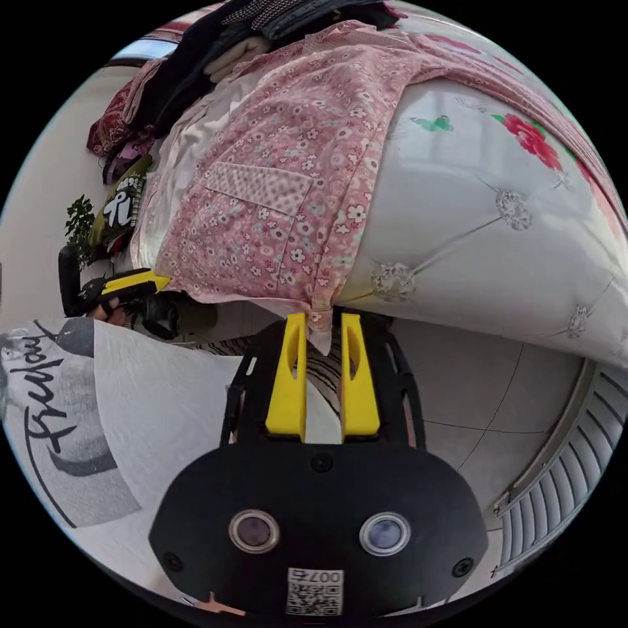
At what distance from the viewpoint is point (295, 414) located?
0.063 m

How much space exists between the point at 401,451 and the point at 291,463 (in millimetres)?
34

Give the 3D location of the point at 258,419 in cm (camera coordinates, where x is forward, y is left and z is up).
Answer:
(6.1, 2.2, -3.8)

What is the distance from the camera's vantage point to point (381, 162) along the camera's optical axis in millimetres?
90

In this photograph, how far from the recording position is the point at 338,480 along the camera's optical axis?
3.9cm

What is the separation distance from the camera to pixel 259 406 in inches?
2.59

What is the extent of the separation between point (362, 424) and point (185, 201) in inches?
11.10

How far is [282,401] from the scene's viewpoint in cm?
6.8

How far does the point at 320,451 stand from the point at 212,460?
0.113 feet

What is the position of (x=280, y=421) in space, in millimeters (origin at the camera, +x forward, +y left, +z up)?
(61, 13, -38)

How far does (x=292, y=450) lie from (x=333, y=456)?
13mm

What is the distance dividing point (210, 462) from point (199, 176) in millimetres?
270

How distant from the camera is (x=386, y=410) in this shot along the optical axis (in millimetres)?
63

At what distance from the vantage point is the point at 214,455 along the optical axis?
0.143ft

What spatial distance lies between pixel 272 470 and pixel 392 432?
0.042m

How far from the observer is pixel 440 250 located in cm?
9.5

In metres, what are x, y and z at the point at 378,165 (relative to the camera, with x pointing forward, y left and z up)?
(0.091, -0.042, 0.102)

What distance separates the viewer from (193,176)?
0.536ft
